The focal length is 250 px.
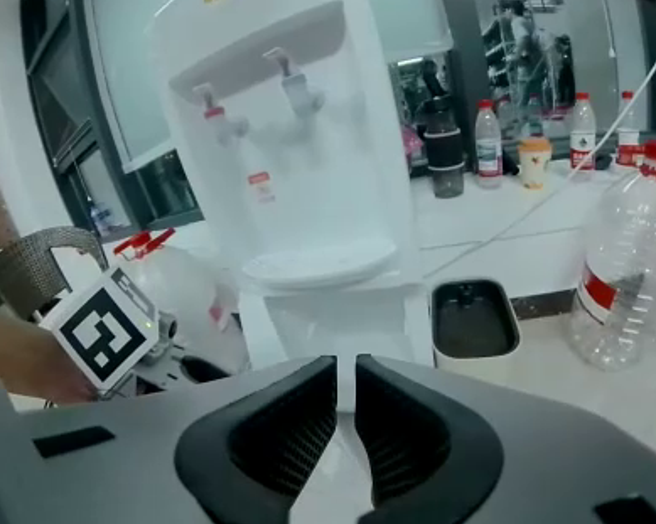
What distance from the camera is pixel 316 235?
35.6 centimetres

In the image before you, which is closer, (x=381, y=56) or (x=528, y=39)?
(x=381, y=56)

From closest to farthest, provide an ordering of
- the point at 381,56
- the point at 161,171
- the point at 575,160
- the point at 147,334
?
the point at 147,334
the point at 381,56
the point at 575,160
the point at 161,171

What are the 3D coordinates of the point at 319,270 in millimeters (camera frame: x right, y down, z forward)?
(-11, 11, 328)

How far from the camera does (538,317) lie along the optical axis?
1.934 feet

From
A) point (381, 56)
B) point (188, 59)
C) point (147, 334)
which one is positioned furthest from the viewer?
point (188, 59)

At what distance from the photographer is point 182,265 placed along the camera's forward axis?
690 mm

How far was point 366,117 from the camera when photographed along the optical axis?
25.3cm

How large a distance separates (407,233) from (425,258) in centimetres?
34.2

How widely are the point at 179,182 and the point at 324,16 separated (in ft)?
4.117

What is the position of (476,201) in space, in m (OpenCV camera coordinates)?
(0.359, -0.142, 0.542)

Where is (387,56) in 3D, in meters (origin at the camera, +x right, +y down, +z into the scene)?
(0.174, -0.643, 0.630)

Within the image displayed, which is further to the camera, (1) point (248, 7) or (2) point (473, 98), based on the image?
(2) point (473, 98)

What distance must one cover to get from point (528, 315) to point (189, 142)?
0.871 m

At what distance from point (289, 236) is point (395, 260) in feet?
0.513

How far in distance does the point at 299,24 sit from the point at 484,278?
0.626m

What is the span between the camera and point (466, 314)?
1.844ft

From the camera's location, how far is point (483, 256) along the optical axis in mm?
550

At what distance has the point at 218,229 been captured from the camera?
364 mm

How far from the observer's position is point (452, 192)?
57.6 cm

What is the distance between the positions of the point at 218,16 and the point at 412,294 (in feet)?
1.470

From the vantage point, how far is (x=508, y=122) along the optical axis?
0.798m

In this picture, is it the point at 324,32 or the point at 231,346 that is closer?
the point at 324,32
